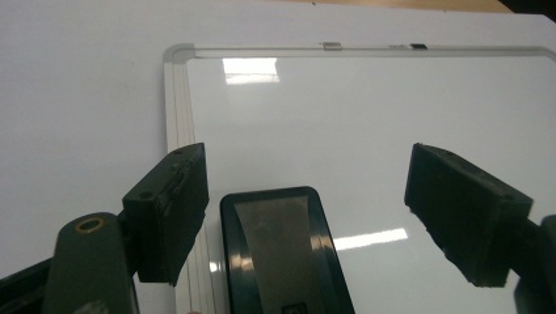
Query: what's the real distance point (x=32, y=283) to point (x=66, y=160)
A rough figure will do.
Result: The direct distance between point (x=32, y=283) and point (x=66, y=160) works out to 14cm.
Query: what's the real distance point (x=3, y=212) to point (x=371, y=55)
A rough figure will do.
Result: The direct distance between point (x=3, y=212) and point (x=371, y=55) works out to 30cm.
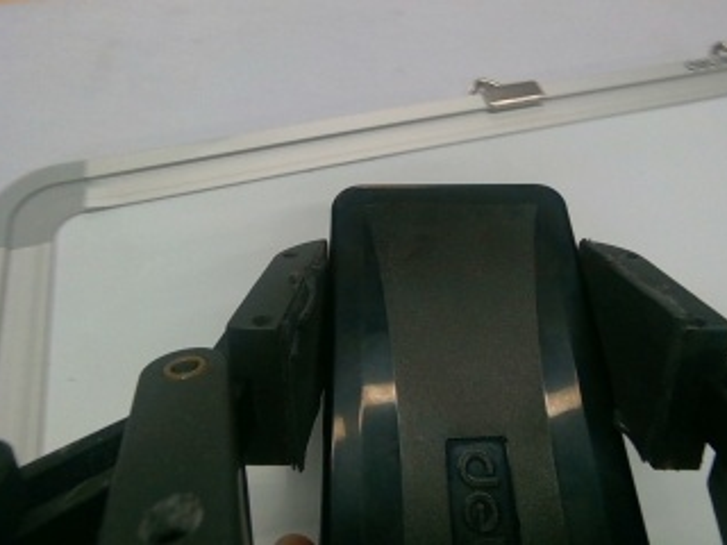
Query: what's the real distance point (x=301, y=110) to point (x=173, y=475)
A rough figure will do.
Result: The direct distance between point (x=301, y=110) and point (x=173, y=475) works out to 14cm.
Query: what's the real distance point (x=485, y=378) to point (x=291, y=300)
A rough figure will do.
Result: The direct distance between point (x=485, y=378) and point (x=291, y=300) works out to 3cm.
